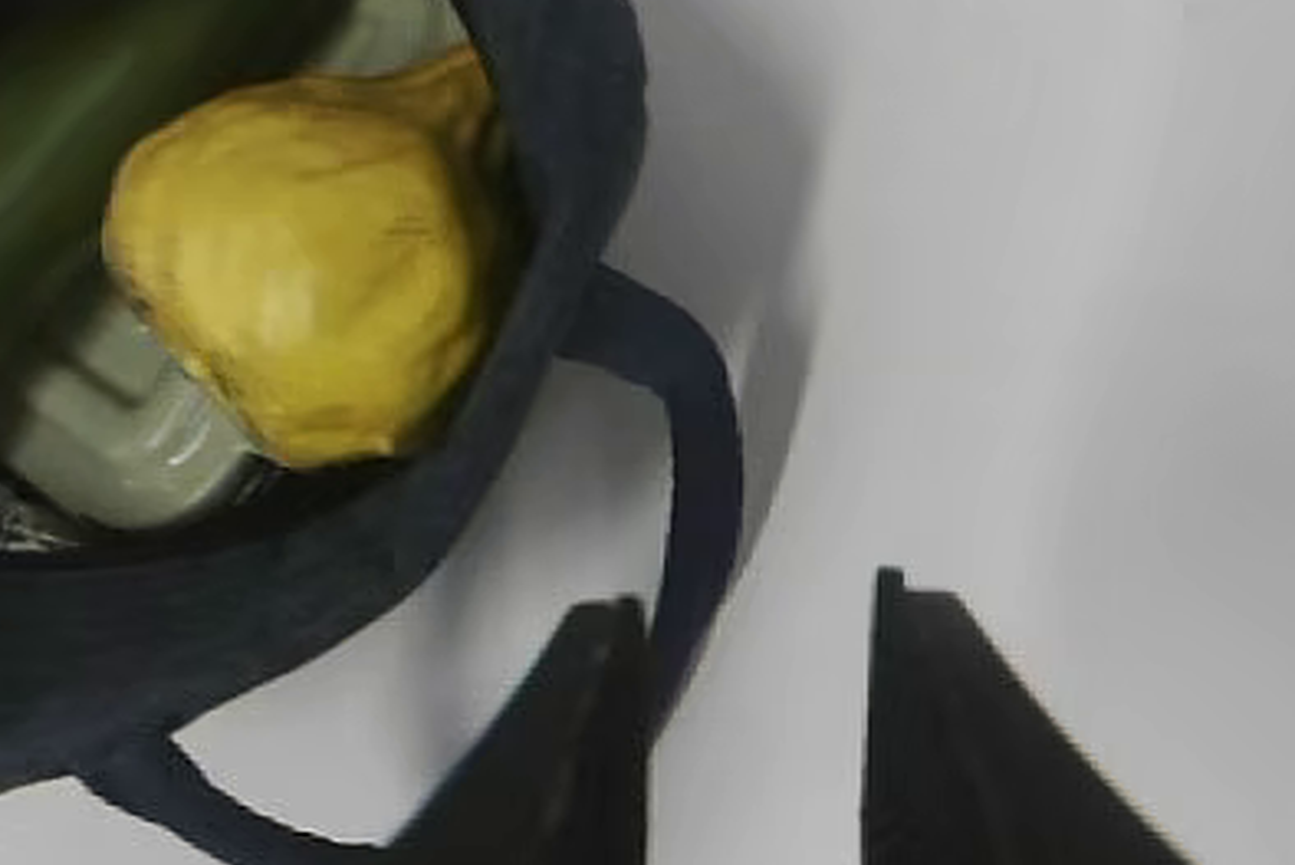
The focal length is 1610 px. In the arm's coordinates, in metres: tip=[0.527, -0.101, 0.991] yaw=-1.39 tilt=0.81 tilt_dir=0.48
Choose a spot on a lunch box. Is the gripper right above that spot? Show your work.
Lunch box: at (119, 432)
Spot straight below the gripper: (1066, 843)
Gap right in the picture ≈ -0.171 m
Gap up in the picture ≈ 0.079 m
Picture right, in the arm's axes = (cos(yaw), sin(yaw)) = (cos(-1.39), sin(-1.39)) = (0.180, -0.984)
Picture up, in the arm's axes = (-sin(yaw), cos(yaw)) = (0.984, 0.180)
Move = gap right × picture right + gap up × picture up = -0.171 × (0.180, -0.984) + 0.079 × (0.984, 0.180) = (0.047, 0.182) m
Goal = tip + move = (0.527, -0.101) + (0.047, 0.182) = (0.574, 0.081) m
Distance to move = √(0.047² + 0.182²) = 0.188 m
Lined up (within 0.02 m)? 0.188 ≥ 0.02, so no
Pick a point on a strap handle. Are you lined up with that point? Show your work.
Strap handle: at (695, 465)
Spot straight below the gripper: (1066, 843)
Gap right in the picture ≈ -0.069 m
Gap up in the picture ≈ 0.076 m
Picture right, in the arm's axes = (cos(yaw), sin(yaw)) = (cos(-1.39), sin(-1.39)) = (0.180, -0.984)
Picture up, in the arm's axes = (-sin(yaw), cos(yaw)) = (0.984, 0.180)
Move = gap right × picture right + gap up × picture up = -0.069 × (0.180, -0.984) + 0.076 × (0.984, 0.180) = (0.062, 0.082) m
Goal = tip + move = (0.527, -0.101) + (0.062, 0.082) = (0.589, -0.019) m
Distance to move = √(0.062² + 0.082²) = 0.103 m
Lined up (within 0.02 m)? 0.103 ≥ 0.02, so no
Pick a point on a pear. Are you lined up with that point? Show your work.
Pear: at (320, 264)
Spot straight below the gripper: (1066, 843)
Gap right in the picture ≈ -0.097 m
Gap up in the picture ≈ 0.085 m
Picture right, in the arm's axes = (cos(yaw), sin(yaw)) = (cos(-1.39), sin(-1.39)) = (0.180, -0.984)
Picture up, in the arm's axes = (-sin(yaw), cos(yaw)) = (0.984, 0.180)
Move = gap right × picture right + gap up × picture up = -0.097 × (0.180, -0.984) + 0.085 × (0.984, 0.180) = (0.066, 0.111) m
Goal = tip + move = (0.527, -0.101) + (0.066, 0.111) = (0.593, 0.010) m
Distance to move = √(0.066² + 0.111²) = 0.129 m
Lined up (within 0.02 m)? 0.129 ≥ 0.02, so no
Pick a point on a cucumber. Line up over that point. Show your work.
Cucumber: at (8, 195)
Spot straight below the gripper: (1066, 843)
Gap right in the picture ≈ -0.173 m
Gap up in the picture ≈ 0.114 m
Picture right, in the arm's axes = (cos(yaw), sin(yaw)) = (cos(-1.39), sin(-1.39)) = (0.180, -0.984)
Picture up, in the arm's axes = (-sin(yaw), cos(yaw)) = (0.984, 0.180)
Move = gap right × picture right + gap up × picture up = -0.173 × (0.180, -0.984) + 0.114 × (0.984, 0.180) = (0.081, 0.191) m
Goal = tip + move = (0.527, -0.101) + (0.081, 0.191) = (0.608, 0.090) m
Distance to move = √(0.081² + 0.191²) = 0.207 m
Lined up already (within 0.02 m)? 0.207 ≥ 0.02, so no
